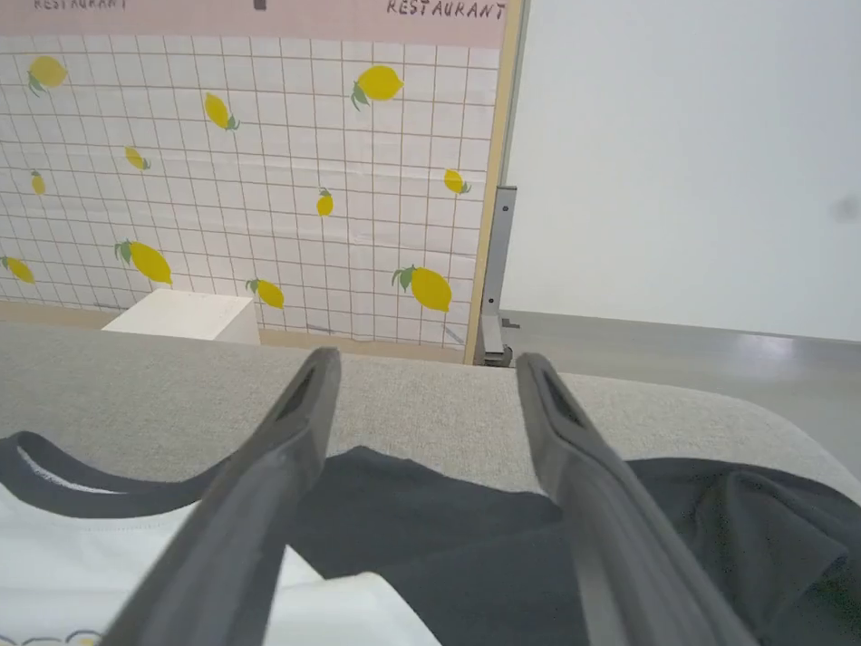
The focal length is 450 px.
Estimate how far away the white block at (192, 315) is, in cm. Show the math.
Actual span ~ 25.2 cm
Edge pixels: (128, 309), (255, 321)
Apparent span = sqrt((255 - 128)**2 + (321 - 309)**2) = 128 px
Distance = focal length * actual span / apparent span = 450 * 25.2 / 128 = 88.6 cm
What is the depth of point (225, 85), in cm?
73.7
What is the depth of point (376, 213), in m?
0.817
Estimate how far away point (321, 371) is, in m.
0.099
